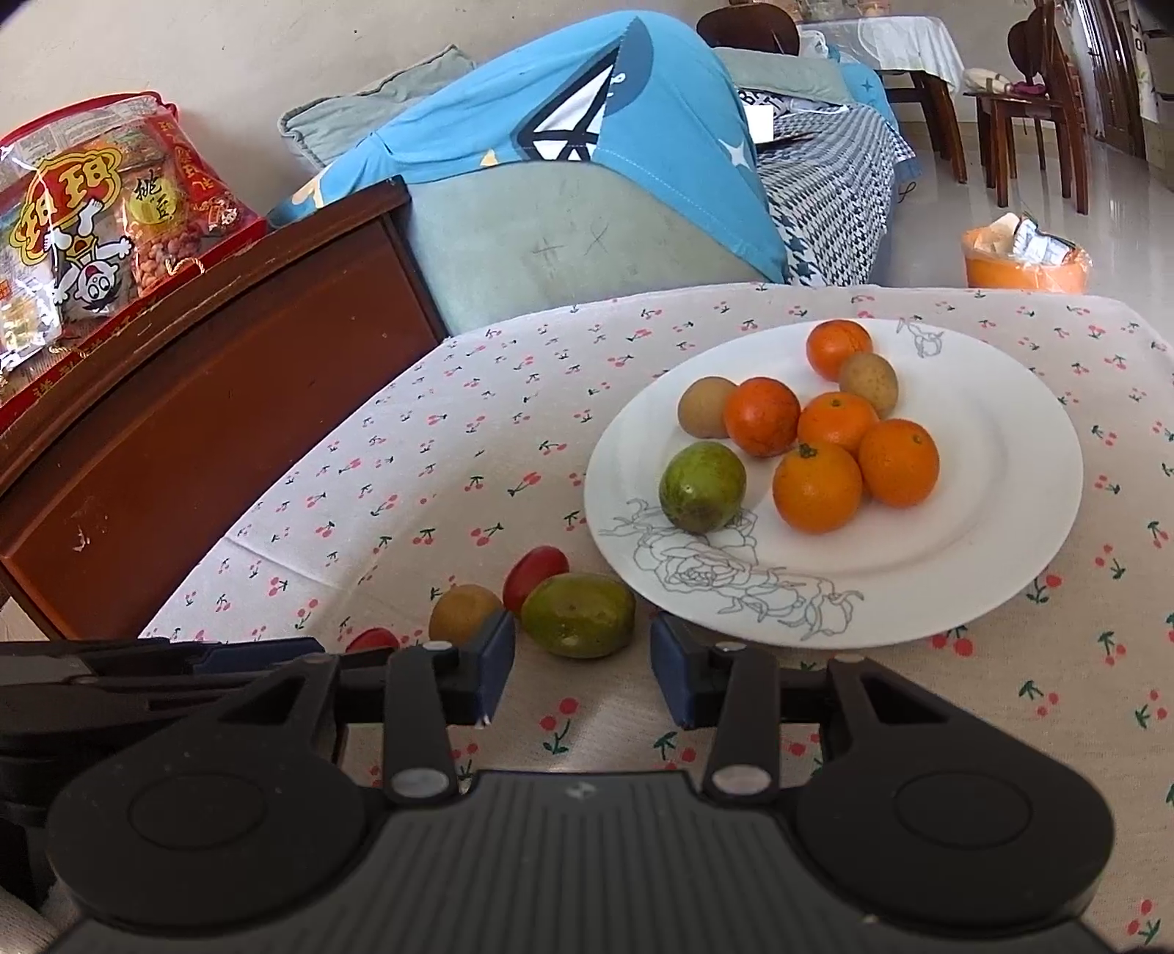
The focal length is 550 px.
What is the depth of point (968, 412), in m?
0.18
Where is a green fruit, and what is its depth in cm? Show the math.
Pixel: (577, 614)
Endpoints: (521, 611), (634, 619)
Apparent span = sqrt((634 - 521)^2 + (619 - 611)^2) = 113 px
Real span ≈ 3.6 cm
Distance = focal length * real span / apparent span = 550 * 3.6 / 113 = 17.5 cm
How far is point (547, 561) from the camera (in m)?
0.19
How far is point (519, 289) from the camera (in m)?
0.45
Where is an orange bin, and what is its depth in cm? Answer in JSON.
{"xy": [984, 269], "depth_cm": 50.9}
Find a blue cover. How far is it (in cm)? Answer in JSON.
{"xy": [629, 94], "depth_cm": 28.7}
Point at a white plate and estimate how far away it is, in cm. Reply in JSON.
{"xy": [890, 577], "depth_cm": 14.3}
